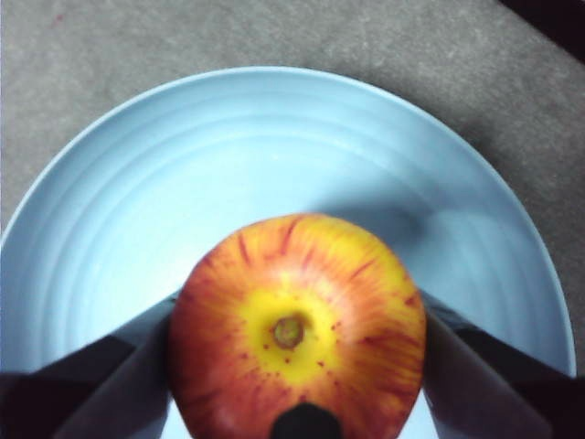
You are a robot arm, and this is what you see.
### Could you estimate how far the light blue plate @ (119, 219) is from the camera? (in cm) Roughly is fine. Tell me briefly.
The camera is separated from the light blue plate @ (119, 219) by 16 centimetres.

